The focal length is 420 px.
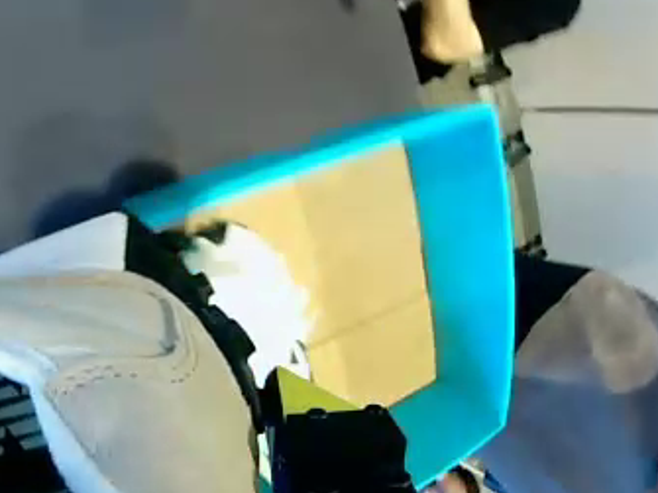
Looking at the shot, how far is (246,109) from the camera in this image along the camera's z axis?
363 mm

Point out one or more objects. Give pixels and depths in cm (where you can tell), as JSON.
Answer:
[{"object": "shoebox", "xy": [462, 266], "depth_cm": 43.1}, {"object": "shoe", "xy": [89, 382]}]

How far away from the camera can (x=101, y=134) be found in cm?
30.7

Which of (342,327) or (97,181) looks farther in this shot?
(342,327)

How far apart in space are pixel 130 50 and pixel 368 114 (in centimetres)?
24.8

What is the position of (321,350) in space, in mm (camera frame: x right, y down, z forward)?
(-6, 116, 455)

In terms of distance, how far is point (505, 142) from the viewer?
63.62 inches

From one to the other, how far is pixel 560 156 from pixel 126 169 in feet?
5.166

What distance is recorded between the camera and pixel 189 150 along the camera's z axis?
1.138ft

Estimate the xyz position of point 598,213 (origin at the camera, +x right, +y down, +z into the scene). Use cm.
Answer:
(105.4, -10.3, 135.1)

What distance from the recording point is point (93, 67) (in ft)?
0.950

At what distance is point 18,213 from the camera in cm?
28.6

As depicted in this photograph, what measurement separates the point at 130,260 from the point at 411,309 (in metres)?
0.431

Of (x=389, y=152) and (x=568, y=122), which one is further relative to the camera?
(x=568, y=122)

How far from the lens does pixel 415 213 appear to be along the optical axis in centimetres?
46.9

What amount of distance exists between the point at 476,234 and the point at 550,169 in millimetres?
1381

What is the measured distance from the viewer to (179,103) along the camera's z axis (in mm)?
333

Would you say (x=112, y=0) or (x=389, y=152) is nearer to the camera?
(x=112, y=0)
